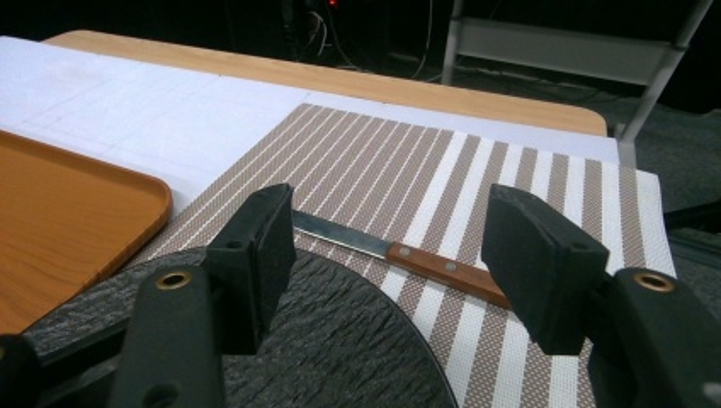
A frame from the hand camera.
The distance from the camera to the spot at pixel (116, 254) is 8.4 inches.
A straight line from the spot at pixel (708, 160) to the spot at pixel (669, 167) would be 6.8 inches long.
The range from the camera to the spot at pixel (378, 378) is 6.1 inches.
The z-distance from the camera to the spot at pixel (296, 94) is 14.7 inches.
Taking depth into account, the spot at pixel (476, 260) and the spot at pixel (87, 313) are 8.2 inches apart.
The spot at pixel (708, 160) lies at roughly 55.7 inches from the camera.
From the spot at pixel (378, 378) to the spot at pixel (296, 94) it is 11.7 inches.
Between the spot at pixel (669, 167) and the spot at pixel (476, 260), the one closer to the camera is the spot at pixel (476, 260).
